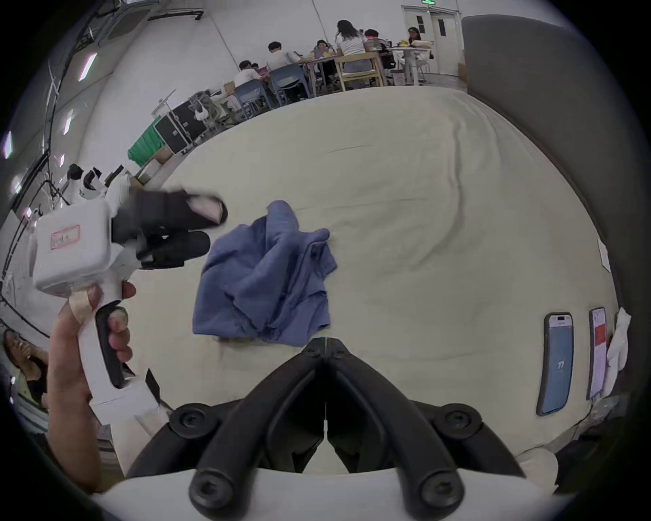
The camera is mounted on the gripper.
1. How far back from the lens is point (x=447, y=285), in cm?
It's about 22.6 centimetres away.
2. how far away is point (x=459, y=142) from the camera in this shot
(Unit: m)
I'd say 0.364 metres.
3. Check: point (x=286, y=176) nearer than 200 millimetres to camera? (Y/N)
N
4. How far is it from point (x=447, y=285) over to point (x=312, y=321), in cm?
Looks like 19.0 centimetres.
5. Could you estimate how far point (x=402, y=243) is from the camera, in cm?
Approximately 27.7 centimetres.
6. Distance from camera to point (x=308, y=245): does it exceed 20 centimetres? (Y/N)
Y
